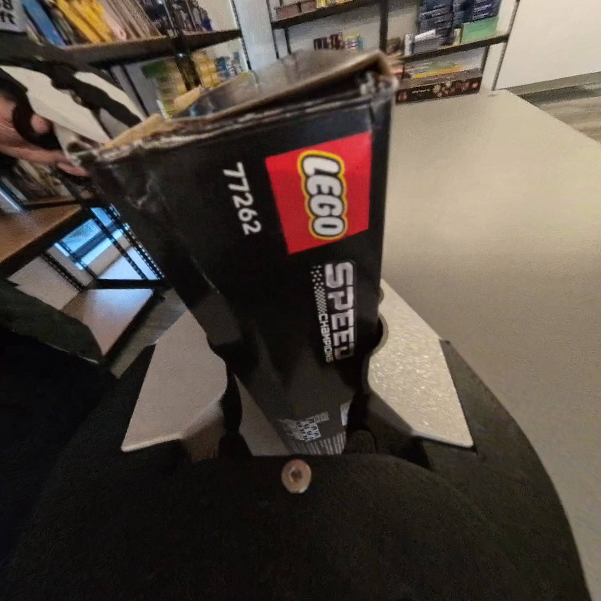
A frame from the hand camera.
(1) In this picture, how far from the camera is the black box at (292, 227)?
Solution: It's 5.7 centimeters away.
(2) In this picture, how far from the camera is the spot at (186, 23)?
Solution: It's 197.5 centimeters away.
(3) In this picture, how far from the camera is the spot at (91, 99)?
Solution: It's 23.2 centimeters away.
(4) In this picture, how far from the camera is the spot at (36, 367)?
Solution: It's 25.6 centimeters away.
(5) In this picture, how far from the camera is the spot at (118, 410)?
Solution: It's 6.7 centimeters away.
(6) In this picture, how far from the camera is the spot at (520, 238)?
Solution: It's 44.8 centimeters away.
